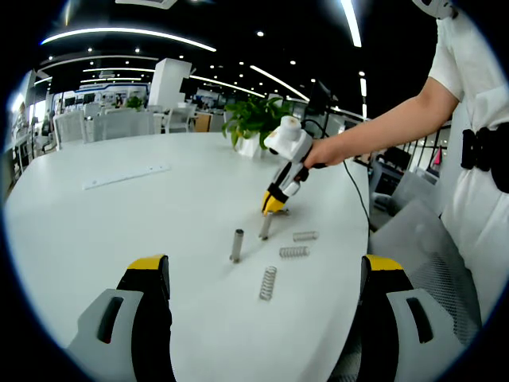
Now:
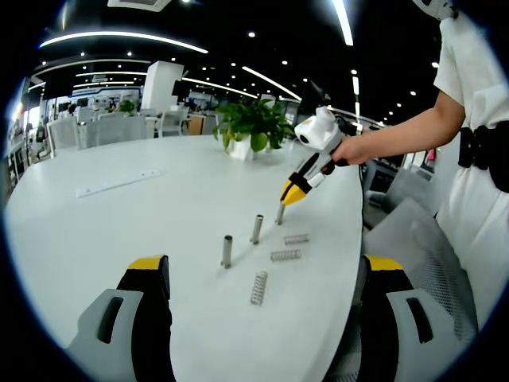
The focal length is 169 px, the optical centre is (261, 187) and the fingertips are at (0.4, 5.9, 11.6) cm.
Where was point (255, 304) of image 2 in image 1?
[264, 300]
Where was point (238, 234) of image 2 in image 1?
[246, 229]
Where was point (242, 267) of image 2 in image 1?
[251, 262]
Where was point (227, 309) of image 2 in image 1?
[234, 305]
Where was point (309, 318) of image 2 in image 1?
[316, 315]
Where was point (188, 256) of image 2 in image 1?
[194, 252]
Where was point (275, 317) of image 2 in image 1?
[283, 313]
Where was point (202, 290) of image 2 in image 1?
[210, 284]
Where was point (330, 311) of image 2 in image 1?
[332, 309]
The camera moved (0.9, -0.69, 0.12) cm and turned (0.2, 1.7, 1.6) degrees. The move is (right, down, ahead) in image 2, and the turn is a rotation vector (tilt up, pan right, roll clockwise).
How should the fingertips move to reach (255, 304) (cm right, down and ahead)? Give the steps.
Same point in image 1: (264, 300)
Lens distortion: too large to triangulate
Depth by eye: about 18.1 cm
Right of the camera: about -0.9 cm
Down from the camera: about 15.3 cm
Offset = (right, down, depth) - fingertips = (-0.9, 15.3, 18.1) - (0.4, 5.9, 11.6) = (-1.3, 9.4, 6.5) cm
Between the fingers? no
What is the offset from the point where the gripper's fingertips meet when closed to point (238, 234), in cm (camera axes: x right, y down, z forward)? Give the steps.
Same point in image 1: (246, 229)
Lens distortion: small
Without the rotation = (246, 229) rotated by (-0.2, -1.7, -1.6) degrees = (242, 230)
Parallax in x = 242 - 238 = 4 px, too small to triangulate
Depth by eye: about 30.9 cm
Right of the camera: about -4.5 cm
Down from the camera: about 8.9 cm
Offset = (right, down, depth) - fingertips = (-4.5, 8.9, 30.9) - (0.4, 5.9, 11.6) = (-4.9, 3.0, 19.3) cm
Between the fingers? no
